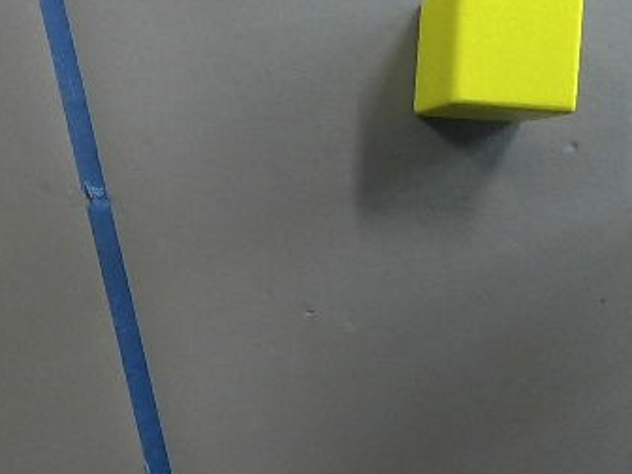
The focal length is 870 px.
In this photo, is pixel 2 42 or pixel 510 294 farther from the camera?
pixel 510 294

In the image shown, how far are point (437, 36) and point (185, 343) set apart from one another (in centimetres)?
16.2

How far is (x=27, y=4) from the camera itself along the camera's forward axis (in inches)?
13.64

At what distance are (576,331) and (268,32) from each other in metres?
0.187

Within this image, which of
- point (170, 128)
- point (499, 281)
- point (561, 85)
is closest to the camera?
point (561, 85)

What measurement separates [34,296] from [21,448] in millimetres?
64

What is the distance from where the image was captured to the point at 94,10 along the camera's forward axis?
352mm

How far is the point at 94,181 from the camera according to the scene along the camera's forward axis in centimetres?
35.5

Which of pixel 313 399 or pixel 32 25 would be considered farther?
pixel 313 399

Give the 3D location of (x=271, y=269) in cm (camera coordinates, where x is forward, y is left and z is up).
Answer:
(37.2, 1.9, -1.4)

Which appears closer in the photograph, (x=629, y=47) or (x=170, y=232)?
(x=170, y=232)

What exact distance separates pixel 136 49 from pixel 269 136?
67mm

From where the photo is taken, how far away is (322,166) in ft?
1.227

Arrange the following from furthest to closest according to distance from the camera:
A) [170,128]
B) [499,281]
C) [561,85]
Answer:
[499,281] > [170,128] > [561,85]

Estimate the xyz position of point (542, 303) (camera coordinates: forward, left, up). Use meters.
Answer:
(0.396, -0.098, -0.029)

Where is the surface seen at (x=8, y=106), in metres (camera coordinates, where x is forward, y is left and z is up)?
(0.347, 0.126, 0.054)

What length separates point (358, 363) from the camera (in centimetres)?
38.1

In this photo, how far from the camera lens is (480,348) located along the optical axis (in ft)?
1.284

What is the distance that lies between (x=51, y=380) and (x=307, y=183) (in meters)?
0.135

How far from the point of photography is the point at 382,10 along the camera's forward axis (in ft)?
1.233

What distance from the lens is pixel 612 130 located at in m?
0.399

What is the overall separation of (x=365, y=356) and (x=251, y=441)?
0.199ft

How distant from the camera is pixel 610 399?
40.4cm
